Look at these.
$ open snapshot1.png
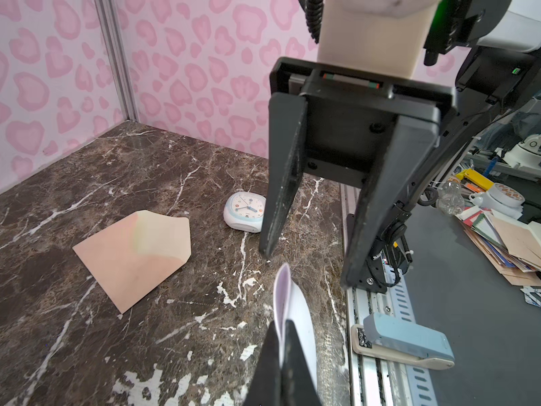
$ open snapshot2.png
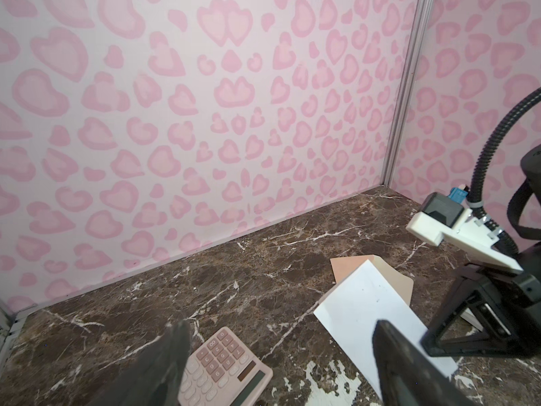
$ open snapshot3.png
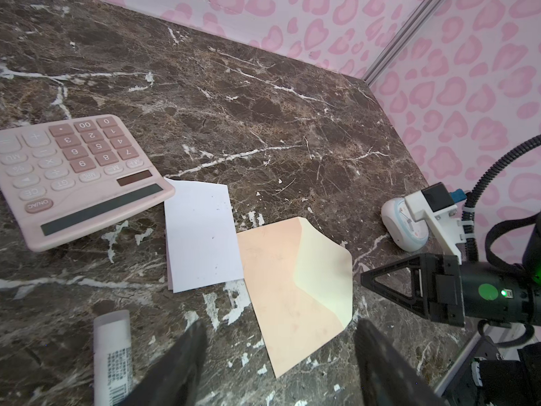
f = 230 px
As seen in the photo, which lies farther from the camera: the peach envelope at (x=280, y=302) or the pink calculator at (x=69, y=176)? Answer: The peach envelope.
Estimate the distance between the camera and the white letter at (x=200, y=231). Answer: 27.6 cm.
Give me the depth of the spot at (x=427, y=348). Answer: 36.2 cm.
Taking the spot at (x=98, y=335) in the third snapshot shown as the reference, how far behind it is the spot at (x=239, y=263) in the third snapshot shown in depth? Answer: 9.8 cm.
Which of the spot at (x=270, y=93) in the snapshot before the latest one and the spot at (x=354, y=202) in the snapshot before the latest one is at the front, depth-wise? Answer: The spot at (x=270, y=93) in the snapshot before the latest one.
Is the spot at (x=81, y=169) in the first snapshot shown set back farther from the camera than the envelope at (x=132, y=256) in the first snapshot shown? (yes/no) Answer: Yes.
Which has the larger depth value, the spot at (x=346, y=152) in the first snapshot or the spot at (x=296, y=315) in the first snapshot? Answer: The spot at (x=346, y=152) in the first snapshot.
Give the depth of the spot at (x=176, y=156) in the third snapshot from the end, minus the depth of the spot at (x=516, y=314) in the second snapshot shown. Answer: 47.0 cm.
